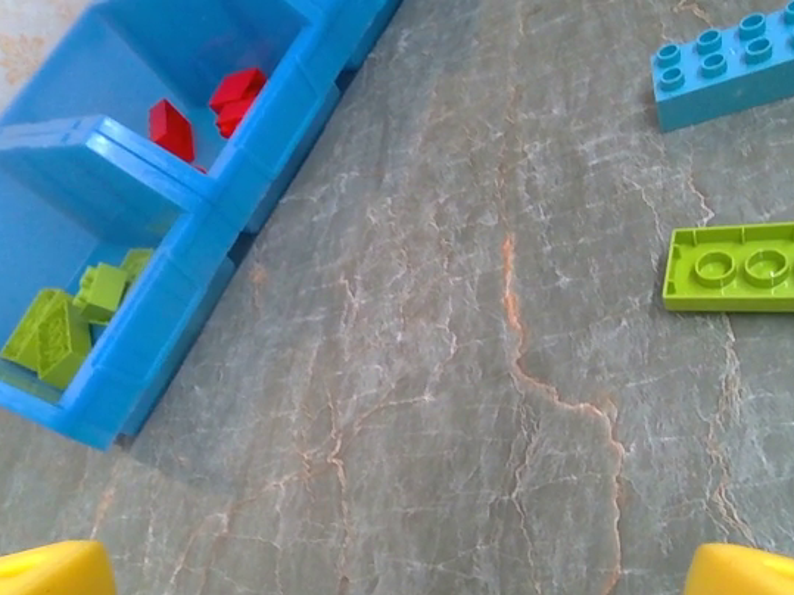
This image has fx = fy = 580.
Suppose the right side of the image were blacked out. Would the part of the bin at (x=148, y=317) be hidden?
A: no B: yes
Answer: A
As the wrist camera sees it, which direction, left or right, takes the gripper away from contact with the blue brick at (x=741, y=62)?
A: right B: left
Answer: B
